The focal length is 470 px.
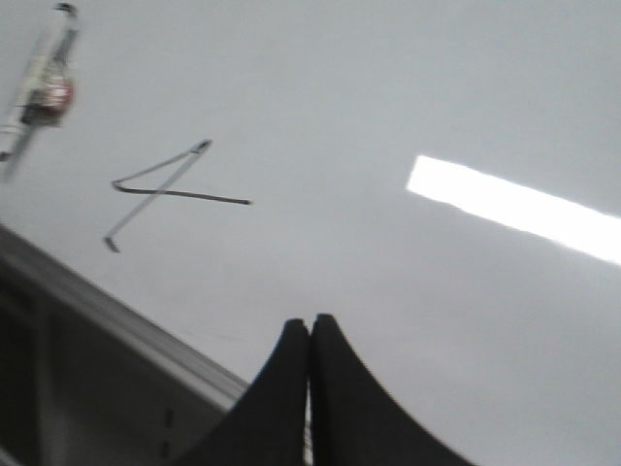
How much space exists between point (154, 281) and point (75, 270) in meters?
0.06

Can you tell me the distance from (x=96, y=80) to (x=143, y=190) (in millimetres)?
114

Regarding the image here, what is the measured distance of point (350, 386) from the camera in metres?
0.08

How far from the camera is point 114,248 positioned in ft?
1.04

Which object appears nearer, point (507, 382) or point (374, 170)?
point (507, 382)

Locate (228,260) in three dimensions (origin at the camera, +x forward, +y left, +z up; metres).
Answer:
(0.303, 0.055, -0.024)

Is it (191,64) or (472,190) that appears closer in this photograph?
(472,190)

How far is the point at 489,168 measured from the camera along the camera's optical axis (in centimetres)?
29.9

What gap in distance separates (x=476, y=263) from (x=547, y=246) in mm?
41

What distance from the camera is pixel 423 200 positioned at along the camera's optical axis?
298 millimetres

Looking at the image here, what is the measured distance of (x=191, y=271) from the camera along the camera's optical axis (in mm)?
305

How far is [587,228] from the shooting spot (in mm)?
278

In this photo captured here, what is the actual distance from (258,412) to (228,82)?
0.31 m

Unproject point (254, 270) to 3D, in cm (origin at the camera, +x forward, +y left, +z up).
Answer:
(29.9, 3.8, -3.0)

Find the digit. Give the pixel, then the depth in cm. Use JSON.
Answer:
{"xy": [161, 190], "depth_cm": 32.8}

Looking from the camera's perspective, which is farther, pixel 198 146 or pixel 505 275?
pixel 198 146

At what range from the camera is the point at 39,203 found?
1.118 ft

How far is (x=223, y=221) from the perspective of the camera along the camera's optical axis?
0.31m
